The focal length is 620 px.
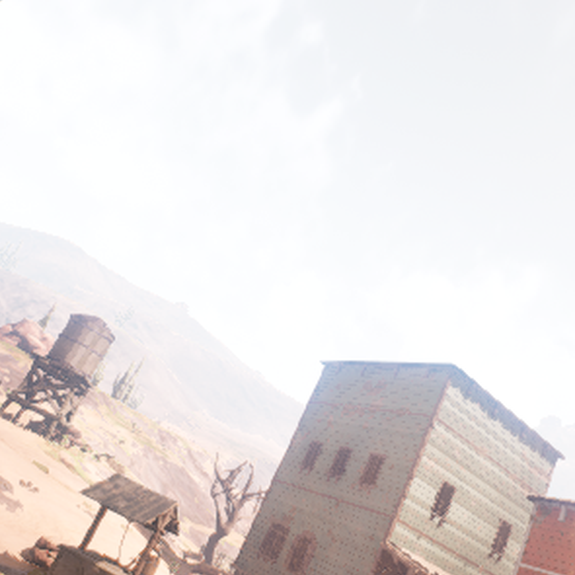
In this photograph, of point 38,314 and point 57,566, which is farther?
point 38,314

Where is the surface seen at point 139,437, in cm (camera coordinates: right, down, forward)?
(-1145, 1201, 4884)

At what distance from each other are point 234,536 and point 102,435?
12529 mm

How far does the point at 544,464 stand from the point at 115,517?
724 inches

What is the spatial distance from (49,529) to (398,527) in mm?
11522

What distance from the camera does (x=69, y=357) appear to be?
32467mm

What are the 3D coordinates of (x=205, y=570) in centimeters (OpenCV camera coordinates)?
(-283, 1008, 2155)

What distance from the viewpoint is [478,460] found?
947 inches

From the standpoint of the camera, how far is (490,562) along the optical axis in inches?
945

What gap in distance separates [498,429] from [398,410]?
4315 millimetres

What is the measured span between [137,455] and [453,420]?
28572mm

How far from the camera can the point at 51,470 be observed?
25.7m

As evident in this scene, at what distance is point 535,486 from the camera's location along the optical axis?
85.0 feet

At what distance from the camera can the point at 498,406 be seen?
24694mm

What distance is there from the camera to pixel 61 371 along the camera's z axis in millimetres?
32153

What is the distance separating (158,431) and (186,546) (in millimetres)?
16089

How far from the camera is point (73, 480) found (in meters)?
27.2

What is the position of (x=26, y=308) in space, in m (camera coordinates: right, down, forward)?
(-32.49, 3.16, 80.19)

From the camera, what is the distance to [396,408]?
2467 centimetres
